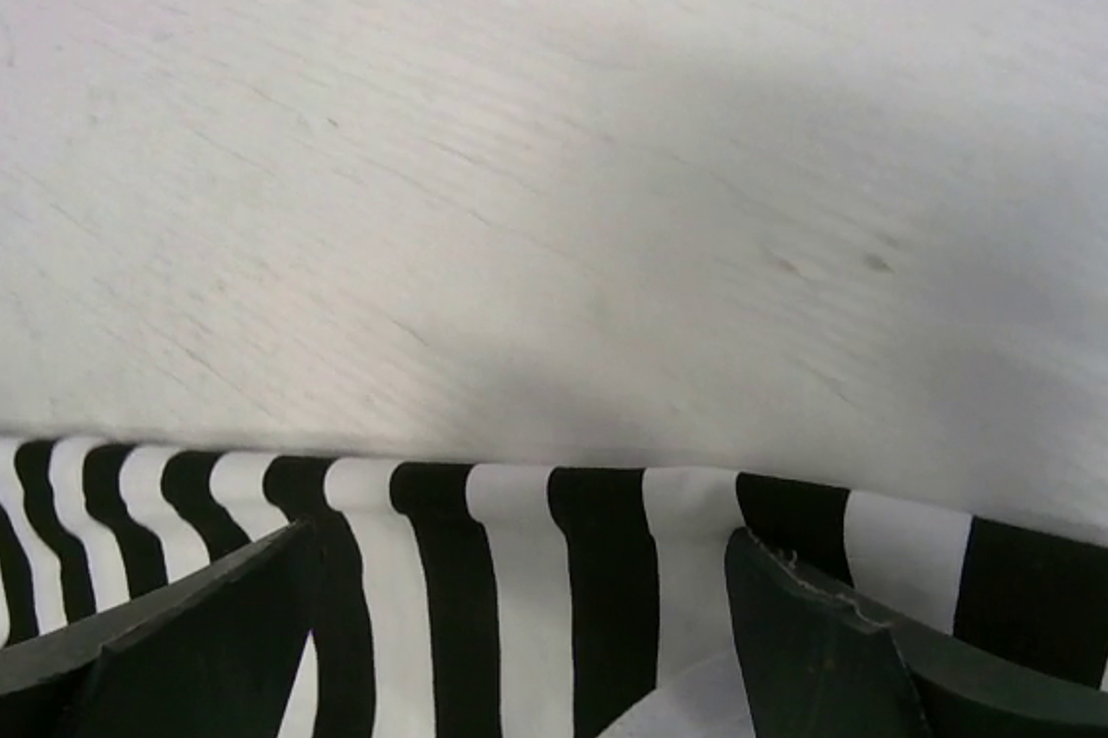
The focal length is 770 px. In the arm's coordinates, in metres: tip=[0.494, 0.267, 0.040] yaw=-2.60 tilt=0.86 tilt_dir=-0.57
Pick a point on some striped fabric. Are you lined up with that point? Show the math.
Striped fabric: pixel (511, 603)
Going straight down, the gripper lands at: (553, 531)
Gap right in the picture ≈ -0.012 m
Gap up in the picture ≈ -0.018 m
Picture right, in the arm's axes = (cos(yaw), sin(yaw)) = (cos(-2.60), sin(-2.60)) = (-0.857, -0.516)
Picture up, in the arm's axes = (-sin(yaw), cos(yaw)) = (0.516, -0.857)
Move = gap right × picture right + gap up × picture up = -0.012 × (-0.857, -0.516) + (-0.018) × (0.516, -0.857) = (0.001, 0.022) m
Target = tip + move = (0.494, 0.267) + (0.001, 0.022) = (0.495, 0.289) m
Length of the move = √(0.001² + 0.022²) = 0.022 m
Lined up (within 0.02 m)? 0.022 ≥ 0.02, so no
